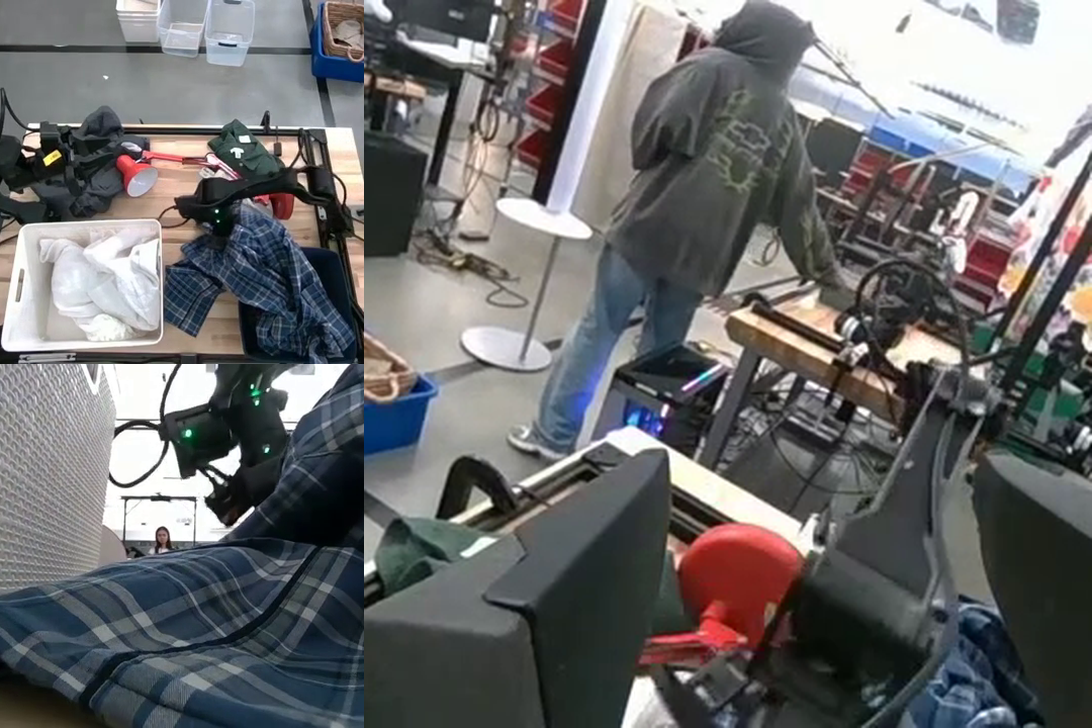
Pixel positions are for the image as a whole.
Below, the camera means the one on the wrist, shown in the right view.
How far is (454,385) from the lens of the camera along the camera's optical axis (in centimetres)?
264.0

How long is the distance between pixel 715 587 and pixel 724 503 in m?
0.278

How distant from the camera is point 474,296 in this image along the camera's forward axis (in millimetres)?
3483

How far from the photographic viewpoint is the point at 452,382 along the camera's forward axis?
2.650 meters

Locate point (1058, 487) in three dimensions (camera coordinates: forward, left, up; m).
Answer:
(0.084, -0.044, -0.017)

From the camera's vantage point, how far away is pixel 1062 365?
2.455 metres

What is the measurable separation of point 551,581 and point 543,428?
95.46 inches

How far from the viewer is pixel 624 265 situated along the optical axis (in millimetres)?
2103

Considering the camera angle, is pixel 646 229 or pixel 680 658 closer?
pixel 680 658

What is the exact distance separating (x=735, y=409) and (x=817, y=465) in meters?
0.739

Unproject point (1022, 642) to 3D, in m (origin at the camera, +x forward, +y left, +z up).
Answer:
(0.086, -0.040, -0.038)

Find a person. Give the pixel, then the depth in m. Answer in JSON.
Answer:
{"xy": [723, 182], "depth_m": 2.011}

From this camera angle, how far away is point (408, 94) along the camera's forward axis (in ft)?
11.448

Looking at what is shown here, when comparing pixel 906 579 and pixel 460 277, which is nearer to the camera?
pixel 906 579

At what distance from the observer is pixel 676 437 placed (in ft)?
6.810

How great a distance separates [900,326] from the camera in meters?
1.883

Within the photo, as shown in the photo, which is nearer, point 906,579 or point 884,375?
point 906,579

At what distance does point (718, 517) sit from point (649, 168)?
1.431 meters
